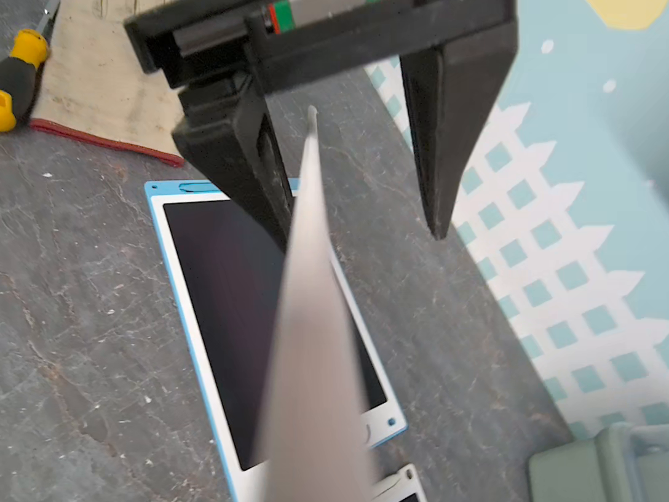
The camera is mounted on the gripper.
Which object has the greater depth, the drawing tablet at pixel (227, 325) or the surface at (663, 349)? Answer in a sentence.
From the camera's viewpoint, the farther of the drawing tablet at pixel (227, 325) and the surface at (663, 349) is the surface at (663, 349).

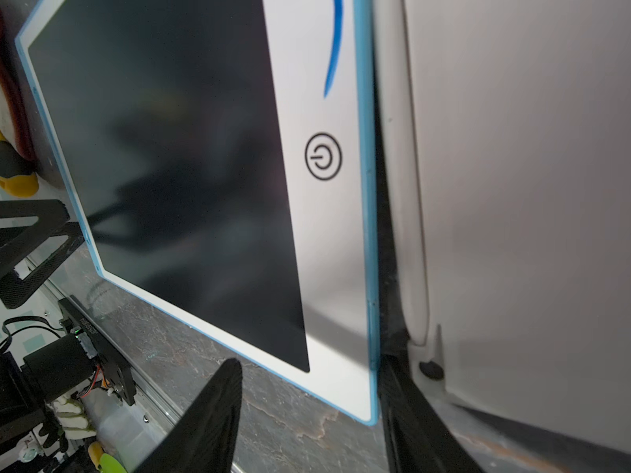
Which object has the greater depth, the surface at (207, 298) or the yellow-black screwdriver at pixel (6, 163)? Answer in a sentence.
From the camera's viewpoint, the farther of the surface at (207, 298) and the yellow-black screwdriver at pixel (6, 163) is the yellow-black screwdriver at pixel (6, 163).

